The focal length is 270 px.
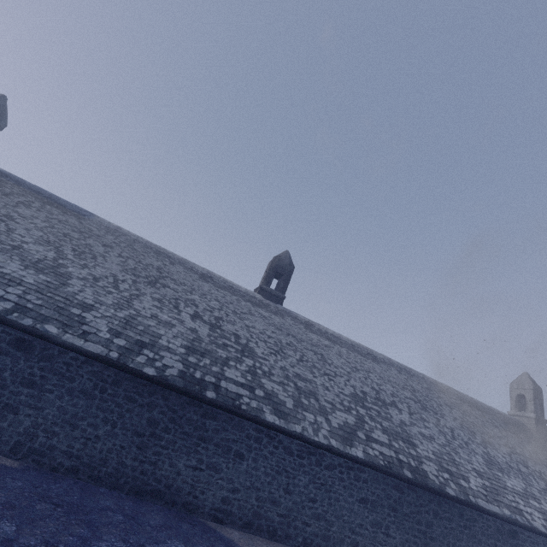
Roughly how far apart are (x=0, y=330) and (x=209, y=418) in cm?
638

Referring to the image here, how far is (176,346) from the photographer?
9.83 metres

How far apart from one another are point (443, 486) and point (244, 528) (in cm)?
775

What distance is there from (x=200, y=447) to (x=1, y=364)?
590cm

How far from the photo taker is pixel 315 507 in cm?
880

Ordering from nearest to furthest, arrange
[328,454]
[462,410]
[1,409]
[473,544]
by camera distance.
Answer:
1. [1,409]
2. [328,454]
3. [473,544]
4. [462,410]

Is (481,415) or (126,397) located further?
(481,415)

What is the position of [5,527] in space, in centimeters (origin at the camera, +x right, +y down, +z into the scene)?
(-461, 438, 471)

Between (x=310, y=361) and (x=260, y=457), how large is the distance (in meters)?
5.83

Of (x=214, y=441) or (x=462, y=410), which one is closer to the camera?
(x=214, y=441)

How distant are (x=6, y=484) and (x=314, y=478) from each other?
8099 millimetres

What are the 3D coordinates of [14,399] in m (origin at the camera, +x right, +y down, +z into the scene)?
(-6.82, 3.33, 7.22)

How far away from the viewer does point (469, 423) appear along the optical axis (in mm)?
16406

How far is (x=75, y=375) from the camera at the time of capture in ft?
25.6

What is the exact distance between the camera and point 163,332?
33.1 ft

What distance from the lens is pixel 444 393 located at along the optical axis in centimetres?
1878

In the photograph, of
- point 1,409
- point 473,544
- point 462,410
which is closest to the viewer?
point 1,409

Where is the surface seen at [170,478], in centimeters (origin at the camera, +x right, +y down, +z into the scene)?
(-293, 583, 779)

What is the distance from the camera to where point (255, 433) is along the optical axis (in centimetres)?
888

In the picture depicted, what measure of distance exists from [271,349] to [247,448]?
469 cm

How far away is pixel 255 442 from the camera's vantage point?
28.9ft

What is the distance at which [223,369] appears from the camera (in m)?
10.0

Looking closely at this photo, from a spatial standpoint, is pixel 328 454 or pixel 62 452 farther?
pixel 328 454
